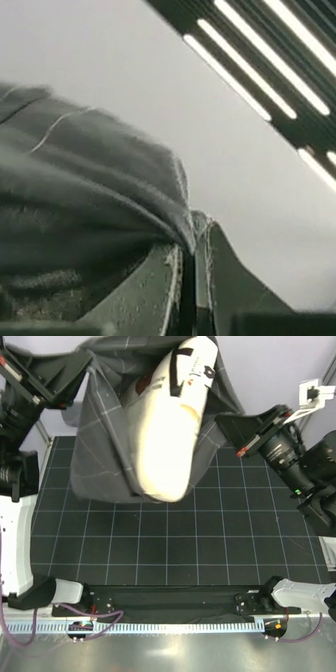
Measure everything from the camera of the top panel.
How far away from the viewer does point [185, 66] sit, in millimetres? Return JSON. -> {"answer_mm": 854}
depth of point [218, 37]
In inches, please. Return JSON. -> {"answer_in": 162.6}
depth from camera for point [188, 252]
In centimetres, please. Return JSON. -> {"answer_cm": 11.5}
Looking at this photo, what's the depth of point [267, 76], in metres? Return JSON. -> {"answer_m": 3.993}
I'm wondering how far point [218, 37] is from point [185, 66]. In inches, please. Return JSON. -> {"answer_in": 133.6}
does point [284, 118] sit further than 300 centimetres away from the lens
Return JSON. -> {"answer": true}
